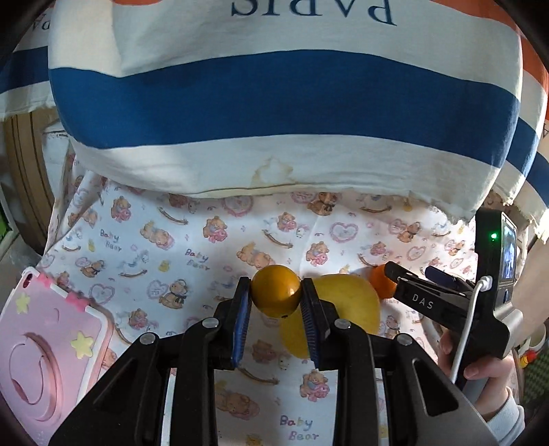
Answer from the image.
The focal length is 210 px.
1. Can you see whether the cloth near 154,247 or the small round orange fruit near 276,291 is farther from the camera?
the cloth
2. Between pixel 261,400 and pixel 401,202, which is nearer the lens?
pixel 261,400
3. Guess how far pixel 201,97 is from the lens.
12.0 cm
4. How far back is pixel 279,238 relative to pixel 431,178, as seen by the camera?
13.3 cm
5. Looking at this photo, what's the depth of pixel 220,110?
12.6 cm
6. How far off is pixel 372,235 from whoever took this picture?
25.0 cm
